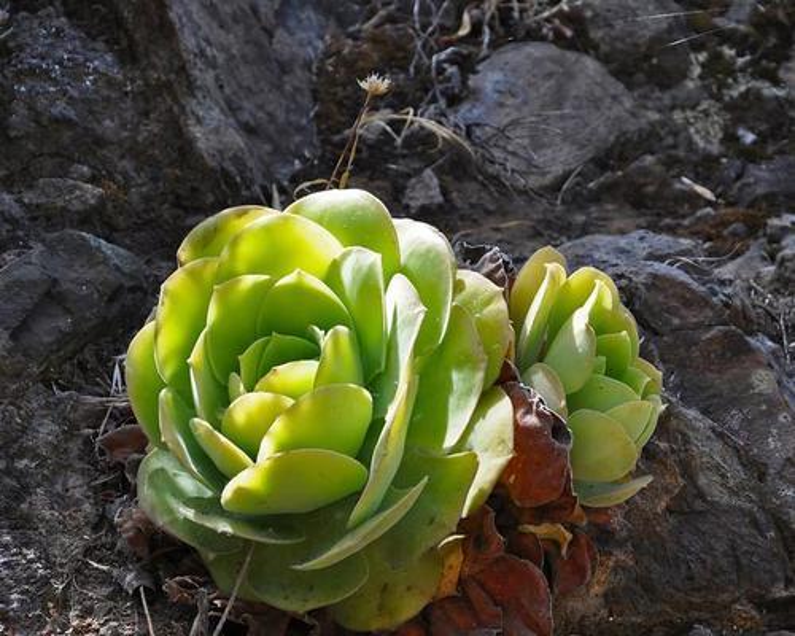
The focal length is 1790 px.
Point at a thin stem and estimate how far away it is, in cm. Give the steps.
Pixel: (350, 143)
Edge pixels: (331, 188), (371, 93)
Size in pixels = sqrt((371 - 331)^2 + (188 - 93)^2) = 103 px
Actual size: about 5.5 cm
Distance = focal length * actual size / size in pixels = 1790 * 5.5 / 103 = 95.6 cm
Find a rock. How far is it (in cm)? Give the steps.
Pixel: (542, 112)
Edge pixels: (455, 116), (635, 108)
Size in pixels = sqrt((635 - 455)^2 + (116 - 108)^2) = 180 px
Actual size: about 10.3 cm
Distance = focal length * actual size / size in pixels = 1790 * 10.3 / 180 = 102.4 cm
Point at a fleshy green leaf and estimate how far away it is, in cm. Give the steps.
Pixel: (393, 395)
Edge pixels: (361, 522), (409, 283)
Size in pixels = sqrt((409 - 361)^2 + (522 - 283)^2) = 244 px
Actual size: about 8.8 cm
Distance = focal length * actual size / size in pixels = 1790 * 8.8 / 244 = 64.6 cm
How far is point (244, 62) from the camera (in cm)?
94.6
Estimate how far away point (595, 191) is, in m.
0.992
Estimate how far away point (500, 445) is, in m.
0.663
